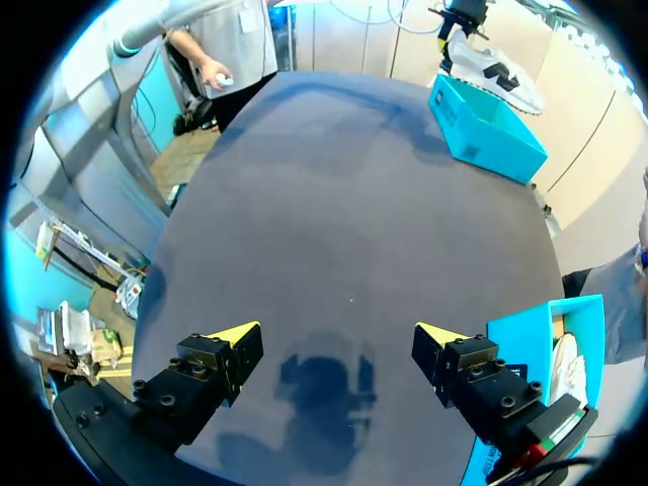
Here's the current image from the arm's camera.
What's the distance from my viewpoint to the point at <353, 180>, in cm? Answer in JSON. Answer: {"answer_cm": 40.5}
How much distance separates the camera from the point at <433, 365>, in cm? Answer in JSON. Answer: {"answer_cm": 8.3}
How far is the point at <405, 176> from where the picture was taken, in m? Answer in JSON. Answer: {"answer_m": 0.419}
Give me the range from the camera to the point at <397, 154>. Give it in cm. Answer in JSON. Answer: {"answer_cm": 45.2}
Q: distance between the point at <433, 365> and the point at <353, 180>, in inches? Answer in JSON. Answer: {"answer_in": 14.7}
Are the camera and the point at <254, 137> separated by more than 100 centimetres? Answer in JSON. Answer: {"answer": false}
